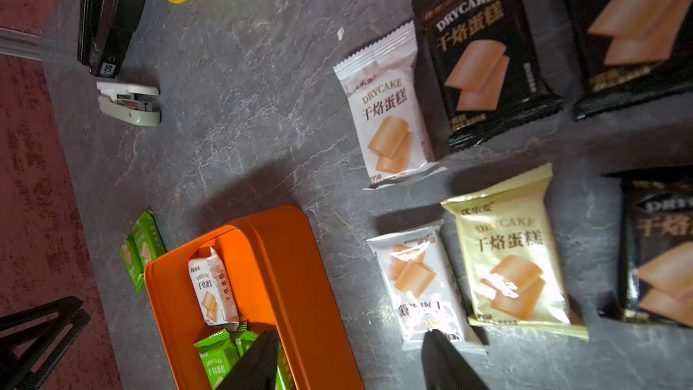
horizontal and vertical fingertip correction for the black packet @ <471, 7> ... 62mm right; 109mm up.
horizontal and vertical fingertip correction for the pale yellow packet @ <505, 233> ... 84mm right; 10mm up.
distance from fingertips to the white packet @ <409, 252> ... 86mm.
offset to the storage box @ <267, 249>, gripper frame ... 57mm left; 24mm down; 87mm forward.
